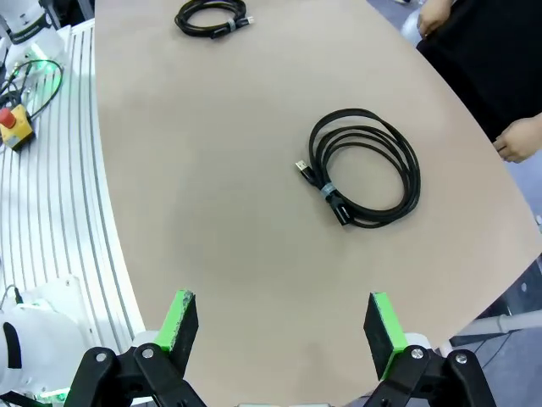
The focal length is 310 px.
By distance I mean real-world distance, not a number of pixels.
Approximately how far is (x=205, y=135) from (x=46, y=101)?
1.835 ft

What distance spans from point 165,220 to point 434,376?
1.086ft

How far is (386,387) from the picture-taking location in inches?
2.91

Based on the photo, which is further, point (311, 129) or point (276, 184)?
point (311, 129)

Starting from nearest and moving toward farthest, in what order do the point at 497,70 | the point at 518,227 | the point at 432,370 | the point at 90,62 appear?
the point at 432,370 < the point at 518,227 < the point at 497,70 < the point at 90,62

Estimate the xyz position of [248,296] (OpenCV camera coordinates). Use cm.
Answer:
(-2.6, 9.5, 32.7)

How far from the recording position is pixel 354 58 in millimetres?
479

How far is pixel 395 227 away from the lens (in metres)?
0.366

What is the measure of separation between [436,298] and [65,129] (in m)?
0.775

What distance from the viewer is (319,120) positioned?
0.405m

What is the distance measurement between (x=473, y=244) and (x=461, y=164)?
13.0 cm

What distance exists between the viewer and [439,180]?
39.7cm

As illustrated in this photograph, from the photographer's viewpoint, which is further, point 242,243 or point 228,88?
point 228,88

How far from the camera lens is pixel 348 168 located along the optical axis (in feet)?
1.290

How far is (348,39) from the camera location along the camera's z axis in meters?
0.500

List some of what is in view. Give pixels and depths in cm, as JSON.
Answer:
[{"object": "red stop button", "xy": [15, 127], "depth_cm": 50.1}]

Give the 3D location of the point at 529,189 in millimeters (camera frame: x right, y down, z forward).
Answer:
(1415, -113, 1246)

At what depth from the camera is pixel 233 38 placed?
48.2cm
